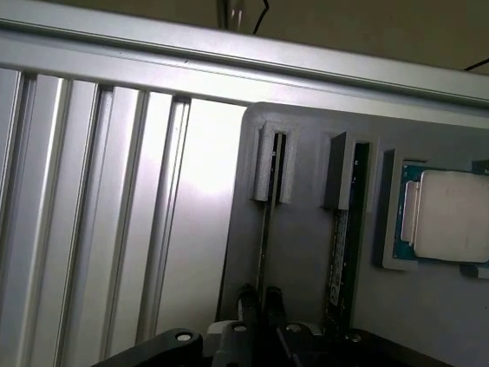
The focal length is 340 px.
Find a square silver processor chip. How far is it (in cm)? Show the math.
Location: (453, 220)
Edge pixels: (449, 261), (458, 172)
Span in pixels = sqrt((458 - 449)^2 + (261 - 172)^2) = 89 px
Real span: about 4.2 cm
Depth = focal length * real span / span in pixels = 340 * 4.2 / 89 = 16.0 cm
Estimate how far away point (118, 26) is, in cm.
17.4
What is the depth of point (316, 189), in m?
0.171
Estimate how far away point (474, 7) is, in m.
1.040
